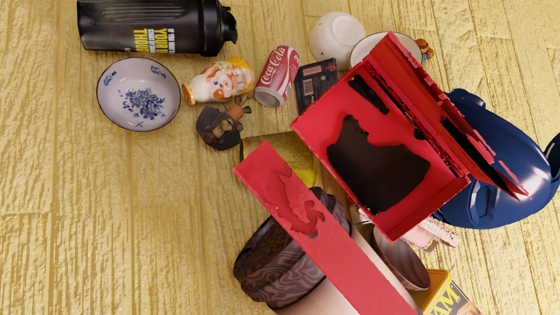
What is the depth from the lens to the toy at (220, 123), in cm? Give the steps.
Edges: (200, 113), (251, 113)
True size parallel to the image plane ≈ 7.7 cm
Size in the image = 251 - 200 = 51 px
Focal length ≈ 400 px
Distance = focal length · true size / size in the image = 400 · 7.7 / 51 = 60.4 cm
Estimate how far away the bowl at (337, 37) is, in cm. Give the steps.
Edges: (344, 12), (319, 61)
True size parallel to the image plane ≈ 9.8 cm
Size in the image = √((344 - 319)² + (61 - 12)²) = 55 px
Distance = focal length · true size / size in the image = 400 · 9.8 / 55 = 71.3 cm
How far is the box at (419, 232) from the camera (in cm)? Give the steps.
Edges: (355, 205), (458, 245)
True size parallel to the image plane ≈ 17.3 cm
Size in the image = √((458 - 355)² + (245 - 205)²) = 110 px
Distance = focal length · true size / size in the image = 400 · 17.3 / 110 = 62.9 cm
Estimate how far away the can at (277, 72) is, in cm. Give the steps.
Edges: (290, 46), (265, 106)
True size parallel to the image plane ≈ 10.6 cm
Size in the image = √((290 - 265)² + (106 - 46)²) = 65 px
Distance = focal length · true size / size in the image = 400 · 10.6 / 65 = 65.2 cm
